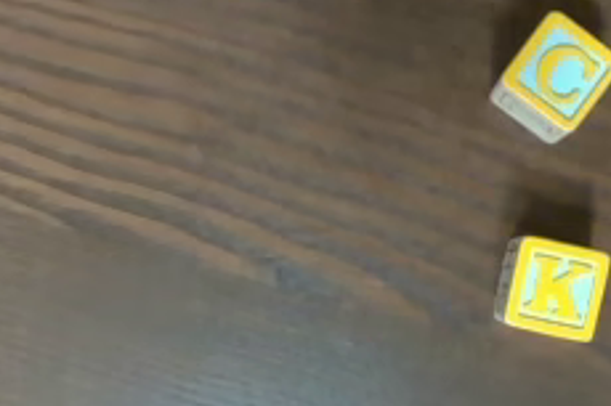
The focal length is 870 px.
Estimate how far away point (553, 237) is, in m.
0.315
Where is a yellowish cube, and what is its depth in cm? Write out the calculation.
Pixel: (553, 282)
Endpoints: (503, 276), (601, 300)
Size in pixels = √((601 - 503)² + (300 - 276)²) = 101 px
Physical size ≈ 3.3 cm
Depth = focal length × physical size / size in pixels = 870 × 3.3 / 101 = 28.4 cm
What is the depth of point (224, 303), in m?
0.316
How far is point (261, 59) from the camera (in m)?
0.312
